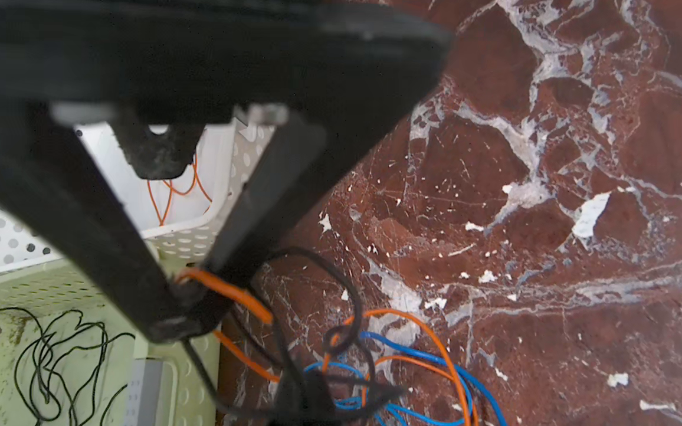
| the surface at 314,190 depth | 7 cm |
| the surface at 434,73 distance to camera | 5 cm |
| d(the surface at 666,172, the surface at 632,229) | 3 cm |
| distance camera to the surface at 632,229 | 22 cm |
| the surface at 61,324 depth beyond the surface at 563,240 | 15 cm |
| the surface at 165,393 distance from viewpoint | 24 cm |
